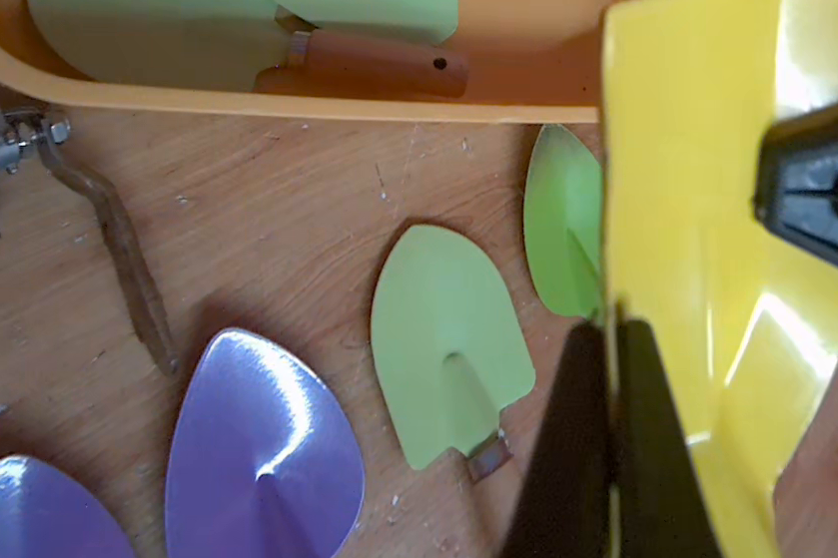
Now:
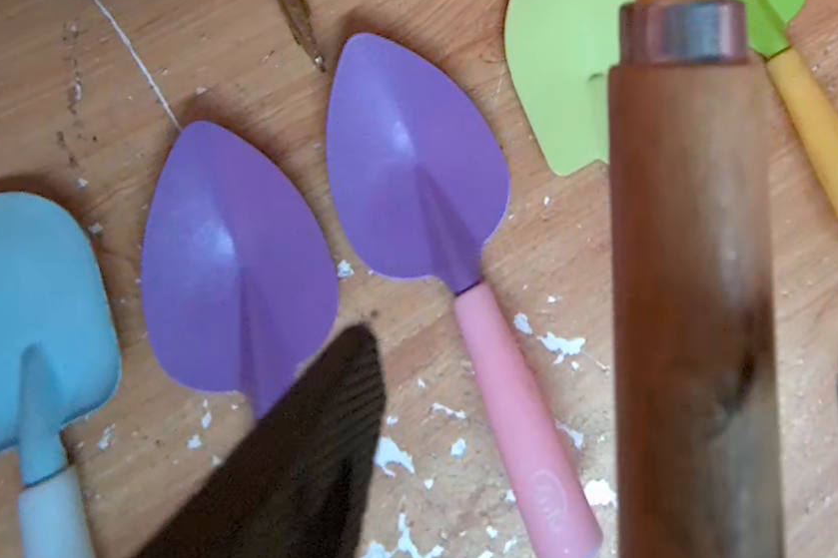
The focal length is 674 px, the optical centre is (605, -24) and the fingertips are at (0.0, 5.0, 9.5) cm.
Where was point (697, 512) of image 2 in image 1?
out of view
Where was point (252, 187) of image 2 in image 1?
[68, 537]
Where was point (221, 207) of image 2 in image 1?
out of view
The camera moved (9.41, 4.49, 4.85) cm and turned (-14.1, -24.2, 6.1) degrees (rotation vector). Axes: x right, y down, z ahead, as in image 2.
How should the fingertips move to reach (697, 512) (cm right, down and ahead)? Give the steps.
Same point in image 1: out of view, so can't triangulate
Depth by eye ≈ 8.7 cm
Right of the camera ≈ 1.2 cm
Down from the camera ≈ 6.5 cm
Offset = (right, down, depth) − fingertips = (1.2, 6.5, 8.7) − (0.0, 5.0, 9.5) = (1.2, 1.5, -0.8) cm
If I closed now, would that point be between the fingertips? yes
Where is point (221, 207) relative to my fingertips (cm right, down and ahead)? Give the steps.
Same point in image 1: out of view, so can't triangulate
Depth by eye ≈ 27.7 cm
Right of the camera ≈ -15.9 cm
Down from the camera ≈ 8.9 cm
Offset = (right, down, depth) − fingertips = (-15.9, 8.9, 27.7) − (0.0, 5.0, 9.5) = (-15.9, 3.9, 18.2) cm
If I closed now, would that point be between the fingertips? no
